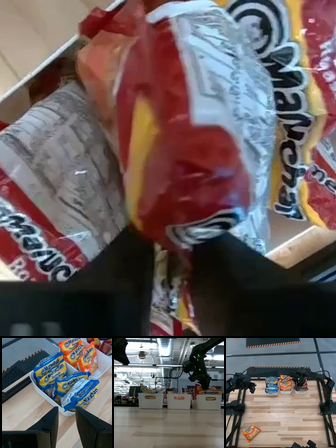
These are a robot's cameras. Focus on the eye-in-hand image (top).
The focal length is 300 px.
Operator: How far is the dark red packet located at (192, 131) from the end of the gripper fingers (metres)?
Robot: 0.05 metres
